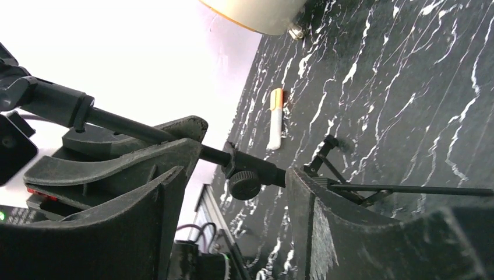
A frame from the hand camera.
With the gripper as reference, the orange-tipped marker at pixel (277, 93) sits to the right.
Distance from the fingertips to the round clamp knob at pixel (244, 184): 2 cm.
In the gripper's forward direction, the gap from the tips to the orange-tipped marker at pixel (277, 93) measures 29 cm.
